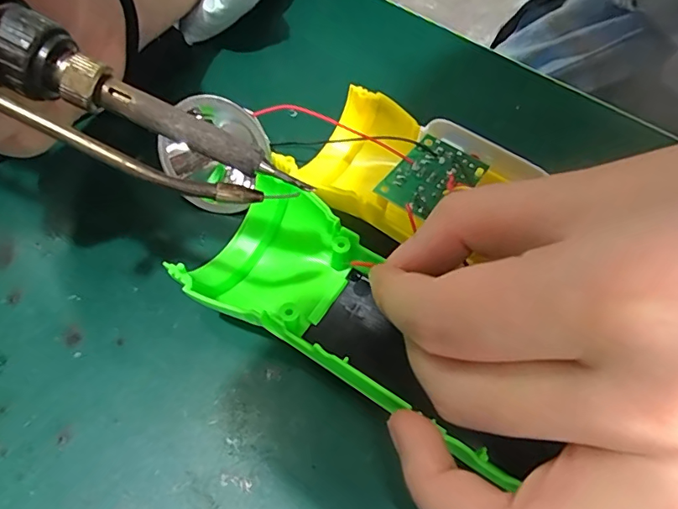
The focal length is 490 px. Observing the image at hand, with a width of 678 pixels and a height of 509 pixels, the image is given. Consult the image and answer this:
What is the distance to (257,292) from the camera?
17.0cm

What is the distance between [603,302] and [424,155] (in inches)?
3.93

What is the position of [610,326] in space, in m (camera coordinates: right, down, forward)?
(0.043, 0.011, 0.082)

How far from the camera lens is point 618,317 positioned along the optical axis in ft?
0.265

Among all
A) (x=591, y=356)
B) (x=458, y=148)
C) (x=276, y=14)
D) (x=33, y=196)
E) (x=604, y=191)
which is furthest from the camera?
(x=276, y=14)

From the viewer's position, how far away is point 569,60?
1.222ft

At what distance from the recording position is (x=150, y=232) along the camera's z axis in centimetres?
19.0

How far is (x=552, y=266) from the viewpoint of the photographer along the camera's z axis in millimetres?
91

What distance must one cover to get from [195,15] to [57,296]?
15.3cm

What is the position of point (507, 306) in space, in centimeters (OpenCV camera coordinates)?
(3.2, 1.0, 9.5)

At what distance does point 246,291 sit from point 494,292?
0.097m

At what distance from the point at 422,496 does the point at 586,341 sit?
0.171 feet

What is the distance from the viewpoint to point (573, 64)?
0.367 meters

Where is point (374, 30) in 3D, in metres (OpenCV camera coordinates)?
(0.020, -0.128, 0.282)

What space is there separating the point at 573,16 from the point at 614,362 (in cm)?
37.5

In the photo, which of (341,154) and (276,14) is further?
(276,14)

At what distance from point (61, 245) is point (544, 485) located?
0.179m

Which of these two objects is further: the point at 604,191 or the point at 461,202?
the point at 461,202

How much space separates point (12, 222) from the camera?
0.630 feet

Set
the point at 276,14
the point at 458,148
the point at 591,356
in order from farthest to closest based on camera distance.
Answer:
1. the point at 276,14
2. the point at 458,148
3. the point at 591,356

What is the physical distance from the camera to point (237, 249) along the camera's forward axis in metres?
0.178

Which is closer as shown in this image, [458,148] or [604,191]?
[604,191]

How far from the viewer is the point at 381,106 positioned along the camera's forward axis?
19.3 cm
